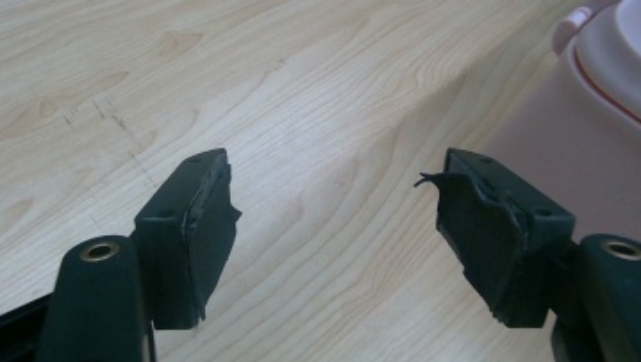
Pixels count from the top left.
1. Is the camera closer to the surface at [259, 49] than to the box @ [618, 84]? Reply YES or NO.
NO
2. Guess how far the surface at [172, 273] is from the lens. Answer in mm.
77 millimetres
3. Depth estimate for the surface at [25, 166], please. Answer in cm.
23.2 centimetres
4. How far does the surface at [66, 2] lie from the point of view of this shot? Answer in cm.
30.1 centimetres
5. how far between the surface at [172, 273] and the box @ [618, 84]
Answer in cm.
16.8 centimetres
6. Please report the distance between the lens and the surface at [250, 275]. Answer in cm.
22.5 centimetres
